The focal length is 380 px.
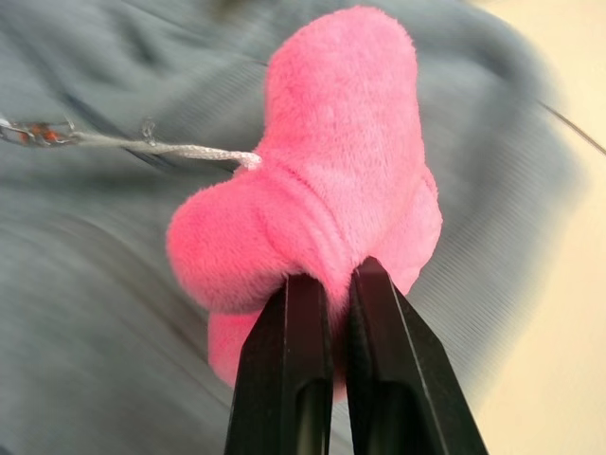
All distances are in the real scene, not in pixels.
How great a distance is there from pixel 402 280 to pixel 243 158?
0.187 feet

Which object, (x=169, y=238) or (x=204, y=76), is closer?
(x=169, y=238)

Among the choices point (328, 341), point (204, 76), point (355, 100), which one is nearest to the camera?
point (328, 341)

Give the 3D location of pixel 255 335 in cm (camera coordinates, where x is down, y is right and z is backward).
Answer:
(1.9, -0.8, -6.5)

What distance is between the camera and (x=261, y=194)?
3.15 inches

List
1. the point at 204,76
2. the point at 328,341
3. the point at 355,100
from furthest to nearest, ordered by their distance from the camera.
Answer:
the point at 204,76, the point at 355,100, the point at 328,341

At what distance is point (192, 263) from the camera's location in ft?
0.248

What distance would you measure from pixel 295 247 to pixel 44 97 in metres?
0.161

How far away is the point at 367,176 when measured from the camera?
0.085 m

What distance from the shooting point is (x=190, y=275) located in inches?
2.99

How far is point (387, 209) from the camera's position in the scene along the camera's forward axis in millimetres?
87

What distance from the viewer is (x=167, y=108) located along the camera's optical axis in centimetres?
15.7

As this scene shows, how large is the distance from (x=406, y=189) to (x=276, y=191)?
1.36 inches

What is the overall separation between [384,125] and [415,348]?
51 millimetres

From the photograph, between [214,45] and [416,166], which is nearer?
[416,166]

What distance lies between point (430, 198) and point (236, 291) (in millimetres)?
68

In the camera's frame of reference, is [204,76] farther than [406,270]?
Yes

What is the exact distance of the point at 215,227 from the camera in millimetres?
77

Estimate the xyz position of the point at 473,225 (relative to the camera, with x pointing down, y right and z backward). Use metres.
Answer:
(-0.001, 0.072, -0.154)

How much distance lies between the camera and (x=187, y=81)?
16.1 centimetres

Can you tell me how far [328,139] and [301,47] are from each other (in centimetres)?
2.4

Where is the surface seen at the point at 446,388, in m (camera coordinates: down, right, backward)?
(0.026, 0.023, -0.059)

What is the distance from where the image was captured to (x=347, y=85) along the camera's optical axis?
0.086 m
